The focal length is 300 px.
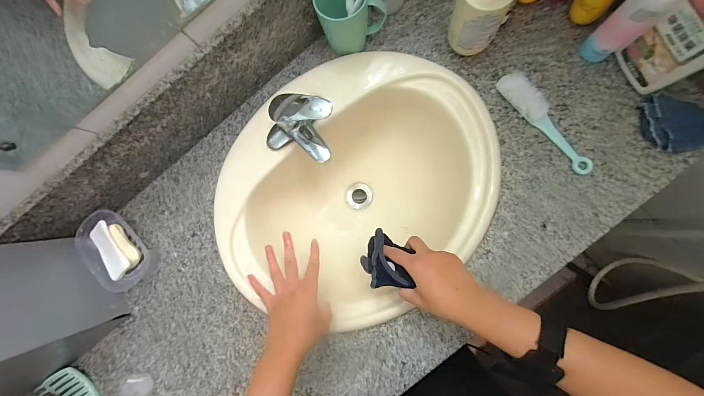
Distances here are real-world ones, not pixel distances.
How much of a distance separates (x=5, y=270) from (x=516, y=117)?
903 mm

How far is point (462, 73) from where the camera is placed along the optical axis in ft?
1.748

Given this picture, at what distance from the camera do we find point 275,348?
361mm

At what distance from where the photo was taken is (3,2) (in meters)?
0.668

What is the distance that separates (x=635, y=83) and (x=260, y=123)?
0.626 meters

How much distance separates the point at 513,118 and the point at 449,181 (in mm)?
150

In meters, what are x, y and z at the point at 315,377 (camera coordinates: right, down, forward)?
(-0.063, 0.310, 0.516)

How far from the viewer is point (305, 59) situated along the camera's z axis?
22.66 inches

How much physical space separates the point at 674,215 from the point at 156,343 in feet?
4.140

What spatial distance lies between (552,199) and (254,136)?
527mm

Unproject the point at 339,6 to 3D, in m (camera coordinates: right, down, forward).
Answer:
(-0.021, -0.317, 0.492)

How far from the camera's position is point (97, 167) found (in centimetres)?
47.3

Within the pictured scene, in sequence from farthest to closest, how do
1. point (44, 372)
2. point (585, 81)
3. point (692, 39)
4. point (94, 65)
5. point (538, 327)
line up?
point (94, 65)
point (44, 372)
point (585, 81)
point (692, 39)
point (538, 327)

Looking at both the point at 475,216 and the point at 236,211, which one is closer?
the point at 475,216

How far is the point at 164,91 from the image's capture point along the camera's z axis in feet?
1.458

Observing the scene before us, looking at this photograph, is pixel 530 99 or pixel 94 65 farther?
pixel 94 65

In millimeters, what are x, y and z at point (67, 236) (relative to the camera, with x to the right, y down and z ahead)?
(-520, 69, 545)

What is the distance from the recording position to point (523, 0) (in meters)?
0.511

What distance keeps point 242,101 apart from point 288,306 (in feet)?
1.304

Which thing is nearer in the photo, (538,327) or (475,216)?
(538,327)

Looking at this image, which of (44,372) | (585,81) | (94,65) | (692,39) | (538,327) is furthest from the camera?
(94,65)

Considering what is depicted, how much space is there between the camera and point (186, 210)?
57.3 centimetres

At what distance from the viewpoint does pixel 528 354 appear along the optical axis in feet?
1.083
